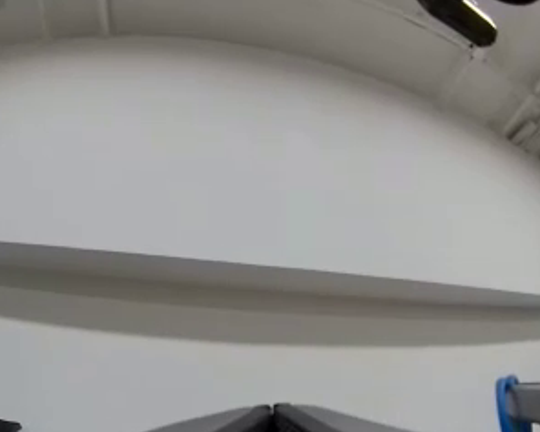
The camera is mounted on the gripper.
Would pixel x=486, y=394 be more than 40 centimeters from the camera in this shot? yes
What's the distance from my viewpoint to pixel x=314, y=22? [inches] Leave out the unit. 61.6
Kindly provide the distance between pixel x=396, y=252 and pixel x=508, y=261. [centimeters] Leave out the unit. 60.6
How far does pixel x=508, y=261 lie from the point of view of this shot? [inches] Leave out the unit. 35.8
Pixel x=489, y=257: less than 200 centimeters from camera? yes
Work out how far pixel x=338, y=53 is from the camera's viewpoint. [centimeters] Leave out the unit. 170.8
